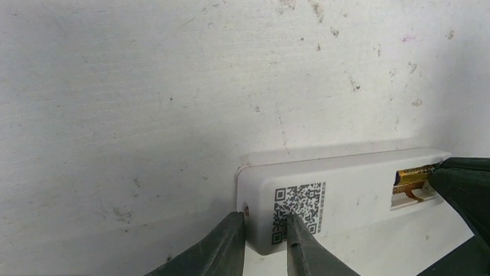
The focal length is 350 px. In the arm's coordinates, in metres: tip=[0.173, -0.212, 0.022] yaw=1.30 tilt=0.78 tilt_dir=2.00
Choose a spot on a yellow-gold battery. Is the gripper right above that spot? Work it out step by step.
Yellow-gold battery: at (412, 175)
Spot straight below the gripper: (265, 219)
Error right in the image ≈ 0.098 m
Error up in the image ≈ -0.003 m
Image right, in the arm's axes = (cos(yaw), sin(yaw)) = (cos(1.30), sin(1.30)) = (0.267, 0.964)
Image up, in the arm's axes = (-sin(yaw), cos(yaw)) = (-0.964, 0.267)
Move = error right × image right + error up × image up = 0.098 × (0.267, 0.964) + (-0.003) × (-0.964, 0.267) = (0.029, 0.094) m
Target = tip + move = (0.173, -0.212) + (0.029, 0.094) = (0.202, -0.118) m
Length of the move = √(0.029² + 0.094²) = 0.098 m
Lined up (within 0.02 m)? 0.098 ≥ 0.02, so no
